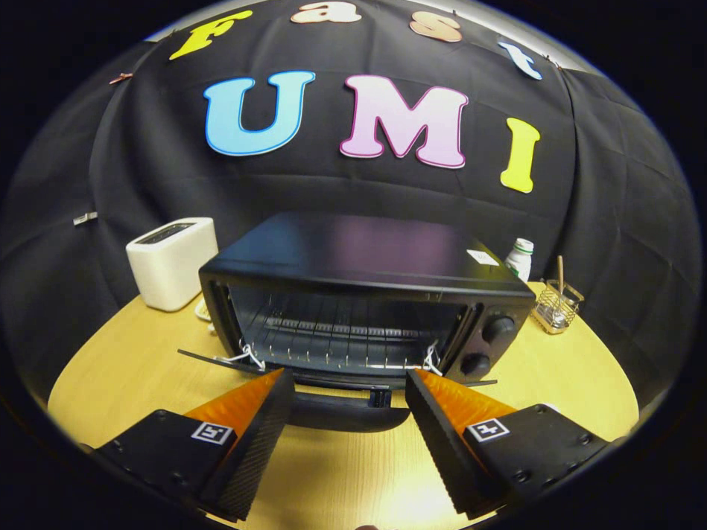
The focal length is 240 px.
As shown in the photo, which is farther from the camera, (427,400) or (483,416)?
(427,400)

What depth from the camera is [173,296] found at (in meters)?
0.38

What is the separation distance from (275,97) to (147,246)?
532 mm

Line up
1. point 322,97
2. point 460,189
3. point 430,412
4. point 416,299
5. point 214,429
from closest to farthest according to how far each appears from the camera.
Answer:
1. point 214,429
2. point 430,412
3. point 416,299
4. point 322,97
5. point 460,189

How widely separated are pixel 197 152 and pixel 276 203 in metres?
0.32

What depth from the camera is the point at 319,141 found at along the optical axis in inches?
22.12

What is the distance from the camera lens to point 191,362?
29.7 cm

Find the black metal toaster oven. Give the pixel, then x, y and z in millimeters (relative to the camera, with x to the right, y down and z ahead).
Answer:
(365, 294), at (10, 28, 199)

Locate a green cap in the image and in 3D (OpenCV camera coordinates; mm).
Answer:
[524, 245], at (309, -44, 363)

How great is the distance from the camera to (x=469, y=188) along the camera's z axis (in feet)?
2.13

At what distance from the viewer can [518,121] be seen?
53.7 centimetres

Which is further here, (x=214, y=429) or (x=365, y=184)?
(x=365, y=184)

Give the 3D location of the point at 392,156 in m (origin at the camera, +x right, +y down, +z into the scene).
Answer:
(0.106, -0.338, 0.596)

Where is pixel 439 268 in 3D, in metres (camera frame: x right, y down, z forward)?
(0.085, 0.003, 0.231)

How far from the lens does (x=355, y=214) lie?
0.66m

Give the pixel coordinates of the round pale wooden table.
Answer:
[123,368]

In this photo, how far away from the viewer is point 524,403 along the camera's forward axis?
9.29 inches

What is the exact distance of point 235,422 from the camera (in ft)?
0.24

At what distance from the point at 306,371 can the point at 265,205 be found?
0.53 metres

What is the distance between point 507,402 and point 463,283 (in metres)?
0.24
